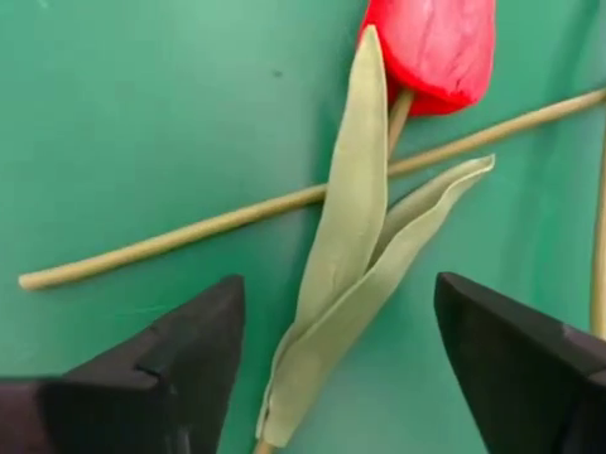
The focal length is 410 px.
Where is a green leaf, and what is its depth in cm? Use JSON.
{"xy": [314, 352], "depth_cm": 10.9}
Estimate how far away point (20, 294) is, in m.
0.10
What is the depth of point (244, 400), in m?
0.12
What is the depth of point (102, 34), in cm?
11.1
